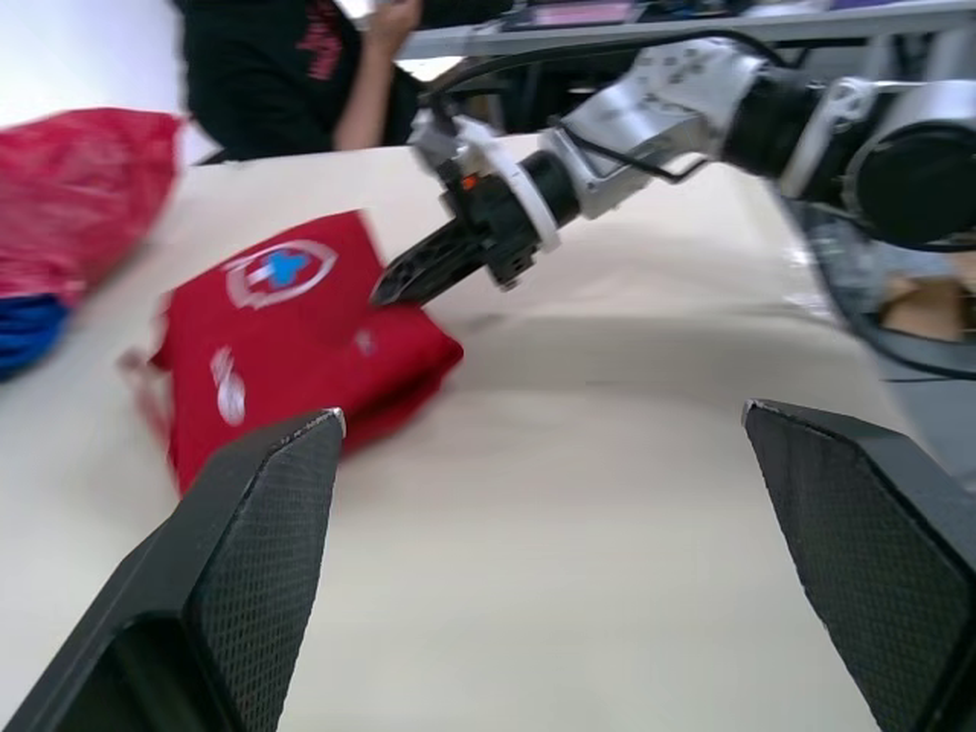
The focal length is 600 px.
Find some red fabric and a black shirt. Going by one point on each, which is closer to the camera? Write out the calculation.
Red fabric: pixel (89, 174), depth ~ 50.1 cm
Black shirt: pixel (272, 64), depth ~ 90.0 cm
Depths: 50.1 < 90.0
Answer: red fabric
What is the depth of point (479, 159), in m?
0.334
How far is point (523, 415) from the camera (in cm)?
33.2
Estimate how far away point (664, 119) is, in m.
0.325
